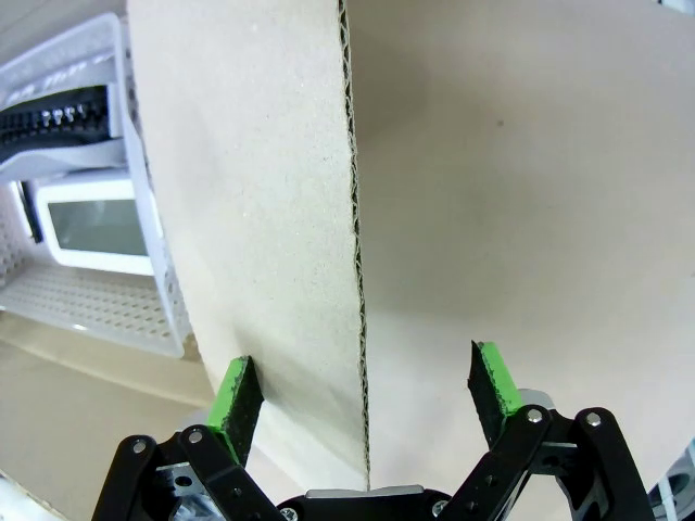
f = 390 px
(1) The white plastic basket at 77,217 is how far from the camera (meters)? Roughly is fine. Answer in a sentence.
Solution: Looking through the camera, the white plastic basket at 77,217 is about 0.30 meters away.
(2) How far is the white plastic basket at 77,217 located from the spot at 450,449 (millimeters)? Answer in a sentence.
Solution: The distance of the white plastic basket at 77,217 from the spot at 450,449 is about 407 millimeters.
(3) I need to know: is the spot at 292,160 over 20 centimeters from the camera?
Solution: no
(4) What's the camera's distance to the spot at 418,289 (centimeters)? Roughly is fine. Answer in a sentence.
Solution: The distance from the camera to the spot at 418,289 is 27 centimeters.
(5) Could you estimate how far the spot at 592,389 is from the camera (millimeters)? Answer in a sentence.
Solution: In this image, the depth of the spot at 592,389 is roughly 273 millimeters.
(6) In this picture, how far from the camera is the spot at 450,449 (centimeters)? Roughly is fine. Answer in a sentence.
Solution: The spot at 450,449 has a depth from the camera of 34 centimeters.
